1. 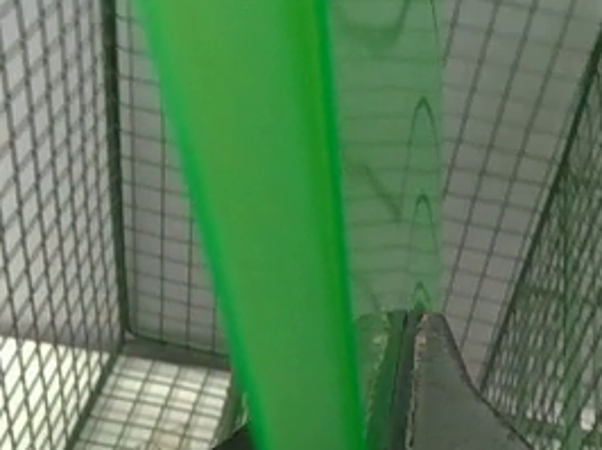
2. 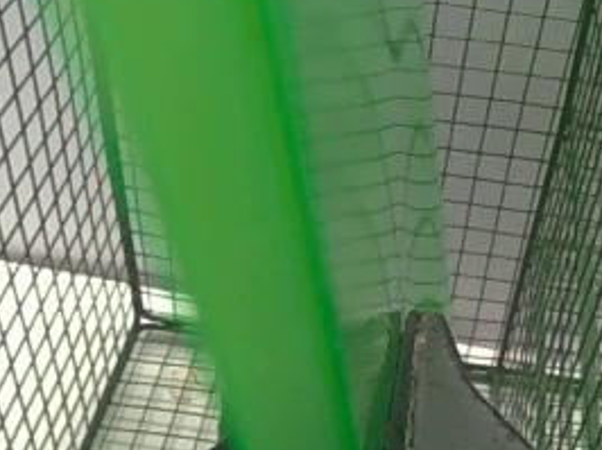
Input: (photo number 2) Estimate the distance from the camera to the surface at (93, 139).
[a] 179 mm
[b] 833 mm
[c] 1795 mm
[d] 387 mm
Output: [d] 387 mm
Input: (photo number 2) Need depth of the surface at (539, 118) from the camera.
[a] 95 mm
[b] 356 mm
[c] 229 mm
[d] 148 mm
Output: [b] 356 mm
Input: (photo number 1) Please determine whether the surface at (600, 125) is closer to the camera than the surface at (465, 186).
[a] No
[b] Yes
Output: [b] Yes
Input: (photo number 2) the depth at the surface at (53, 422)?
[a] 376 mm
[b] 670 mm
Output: [a] 376 mm
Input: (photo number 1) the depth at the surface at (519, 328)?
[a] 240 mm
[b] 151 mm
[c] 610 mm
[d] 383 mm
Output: [d] 383 mm
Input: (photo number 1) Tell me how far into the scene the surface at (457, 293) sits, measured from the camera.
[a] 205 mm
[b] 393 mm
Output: [b] 393 mm
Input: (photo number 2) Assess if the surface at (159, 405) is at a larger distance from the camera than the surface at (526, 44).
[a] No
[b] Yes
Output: [b] Yes
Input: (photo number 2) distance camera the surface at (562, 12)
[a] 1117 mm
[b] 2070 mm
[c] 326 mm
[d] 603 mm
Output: [c] 326 mm
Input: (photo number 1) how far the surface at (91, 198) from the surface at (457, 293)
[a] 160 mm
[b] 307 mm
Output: [a] 160 mm
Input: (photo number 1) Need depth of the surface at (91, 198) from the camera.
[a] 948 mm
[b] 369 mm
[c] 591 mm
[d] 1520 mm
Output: [b] 369 mm
